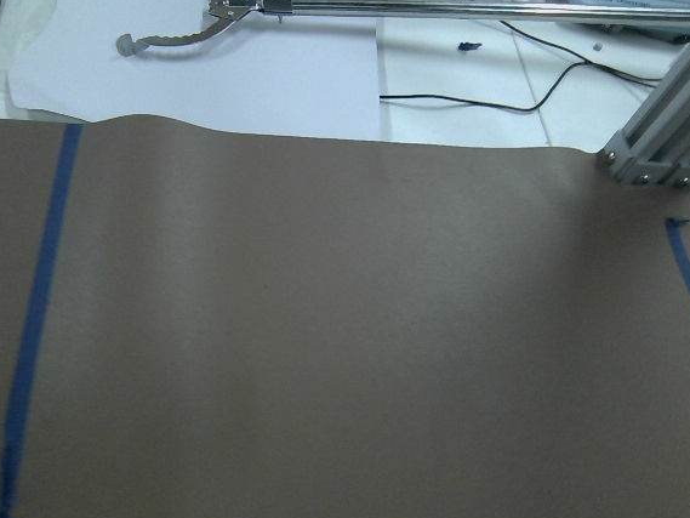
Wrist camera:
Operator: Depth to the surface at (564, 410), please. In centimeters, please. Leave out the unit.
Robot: 31.4
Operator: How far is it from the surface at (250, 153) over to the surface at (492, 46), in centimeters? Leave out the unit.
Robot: 38.2
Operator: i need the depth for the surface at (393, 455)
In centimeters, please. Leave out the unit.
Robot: 29.0
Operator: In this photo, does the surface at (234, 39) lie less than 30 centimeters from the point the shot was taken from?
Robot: No.
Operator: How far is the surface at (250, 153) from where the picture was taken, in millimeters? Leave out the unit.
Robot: 376
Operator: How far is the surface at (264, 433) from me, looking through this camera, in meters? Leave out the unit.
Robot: 0.286
